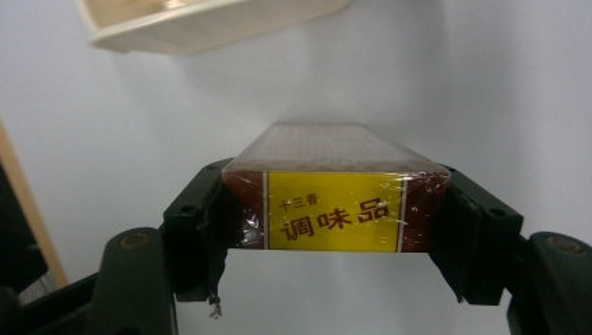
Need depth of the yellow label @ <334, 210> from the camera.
I'd estimate 69 mm.
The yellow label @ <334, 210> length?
My estimate is 30 mm.
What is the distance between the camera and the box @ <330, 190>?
68 mm from the camera.
